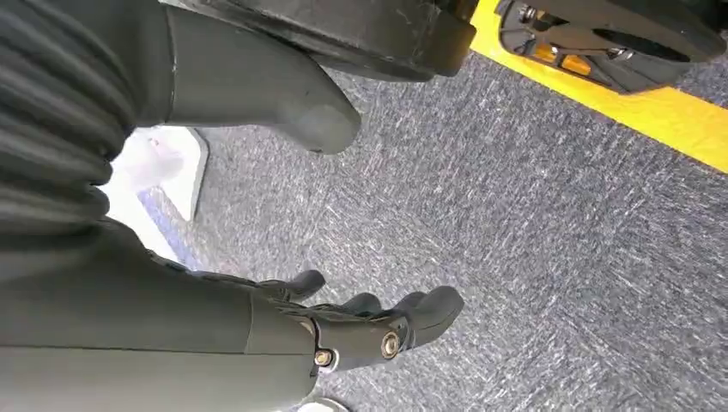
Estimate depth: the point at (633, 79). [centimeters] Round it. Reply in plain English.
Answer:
The point at (633, 79) sits 53cm from the camera.
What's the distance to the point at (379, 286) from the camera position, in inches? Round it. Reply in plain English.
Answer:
The point at (379, 286) has a depth from the camera of 34in.
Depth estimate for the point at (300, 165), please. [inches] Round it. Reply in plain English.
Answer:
The point at (300, 165) is at a depth of 39in.
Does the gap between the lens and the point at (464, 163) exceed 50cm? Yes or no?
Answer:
Yes.
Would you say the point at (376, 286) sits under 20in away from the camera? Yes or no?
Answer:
No.
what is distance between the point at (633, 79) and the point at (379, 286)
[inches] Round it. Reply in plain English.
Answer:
The distance separating the point at (633, 79) and the point at (379, 286) is roughly 24in.
